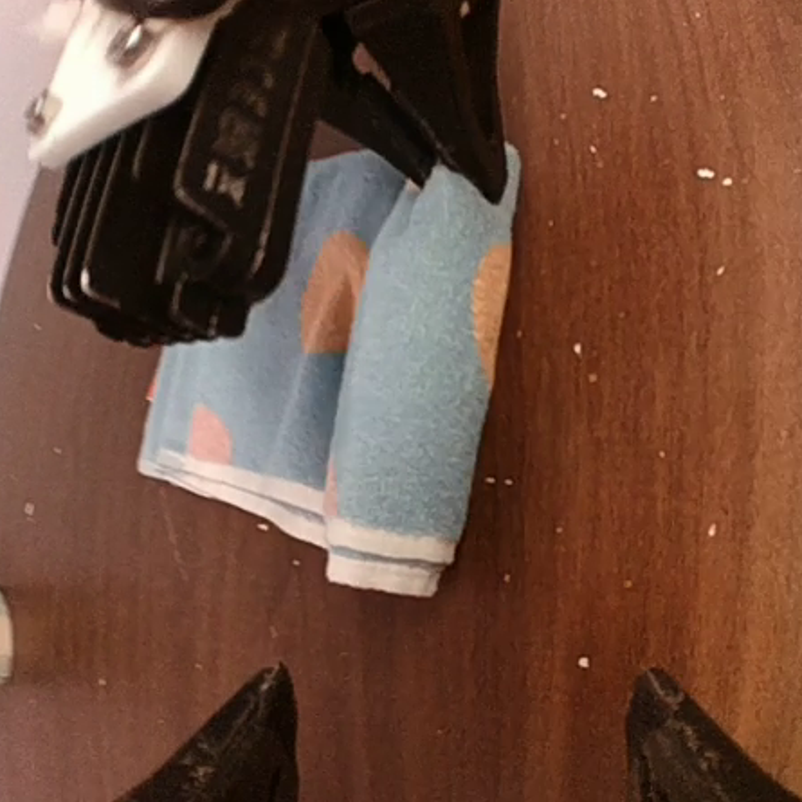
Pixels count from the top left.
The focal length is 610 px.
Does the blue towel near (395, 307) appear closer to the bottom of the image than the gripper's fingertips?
No.
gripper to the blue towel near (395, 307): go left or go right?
Left.
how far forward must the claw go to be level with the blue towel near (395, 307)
Approximately 80mm.
